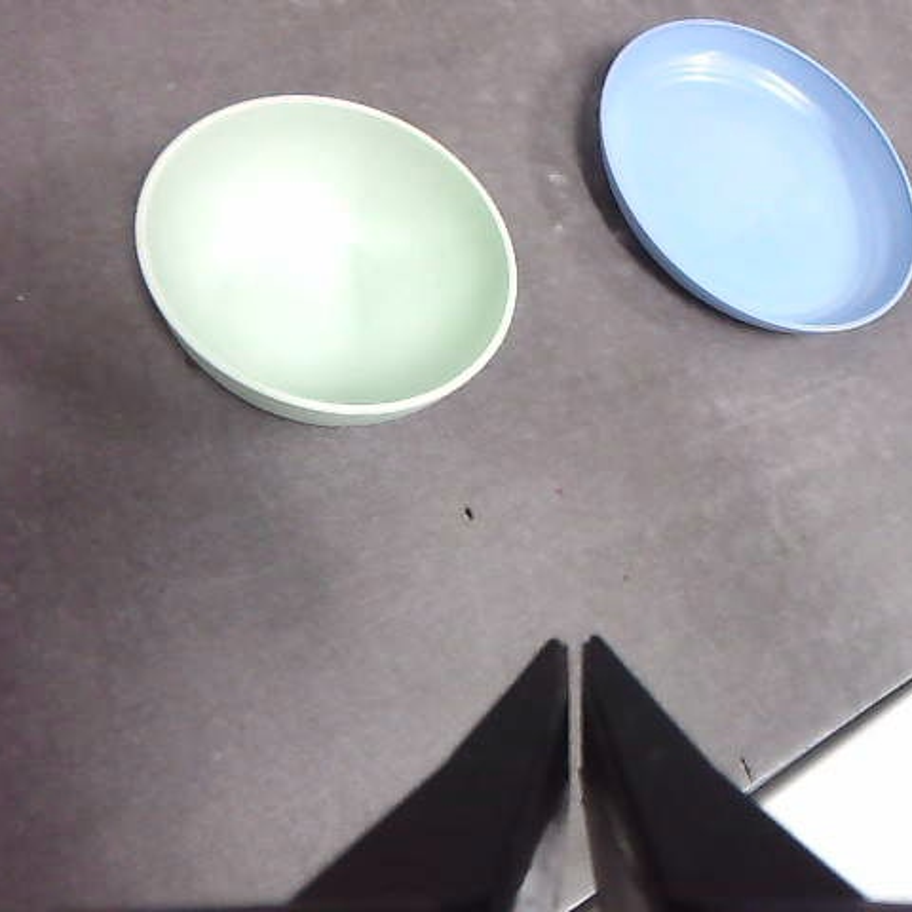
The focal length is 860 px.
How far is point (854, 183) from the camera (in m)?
0.520
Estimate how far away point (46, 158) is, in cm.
34.7
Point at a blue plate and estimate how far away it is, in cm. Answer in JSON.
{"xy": [759, 181], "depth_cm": 49.6}
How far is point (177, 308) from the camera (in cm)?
30.1
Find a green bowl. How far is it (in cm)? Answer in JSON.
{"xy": [327, 261], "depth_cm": 36.8}
